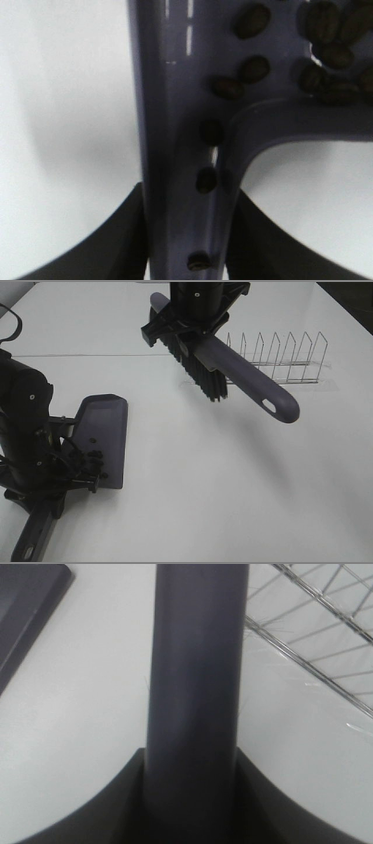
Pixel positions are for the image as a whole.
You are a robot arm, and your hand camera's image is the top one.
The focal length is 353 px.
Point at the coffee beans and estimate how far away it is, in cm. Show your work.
Pixel: (250, 64)
Endpoints: (240, 79), (267, 60)
Apparent size = √((267 - 240)² + (79 - 60)²) = 33 px
True size ≈ 1.0 cm
Distance = focal length · true size / apparent size = 353 · 1.0 / 33 = 10.7 cm
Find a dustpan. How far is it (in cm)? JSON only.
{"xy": [175, 105], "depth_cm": 12.5}
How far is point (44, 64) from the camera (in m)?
0.124
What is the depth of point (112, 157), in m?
0.142
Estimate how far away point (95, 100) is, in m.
0.130
